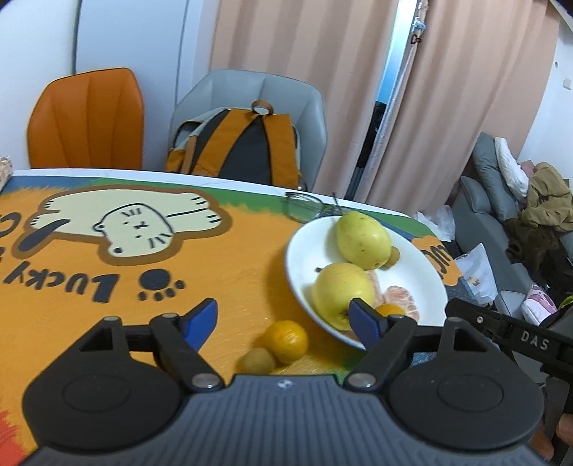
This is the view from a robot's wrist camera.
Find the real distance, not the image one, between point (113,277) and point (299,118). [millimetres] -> About 643 millimetres.
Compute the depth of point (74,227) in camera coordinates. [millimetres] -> About 290 millimetres.
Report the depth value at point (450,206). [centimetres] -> About 182.2 centimetres.
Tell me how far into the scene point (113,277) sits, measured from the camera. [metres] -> About 0.252 metres.
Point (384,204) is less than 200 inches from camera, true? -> Yes.
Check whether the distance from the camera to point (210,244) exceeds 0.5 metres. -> No.
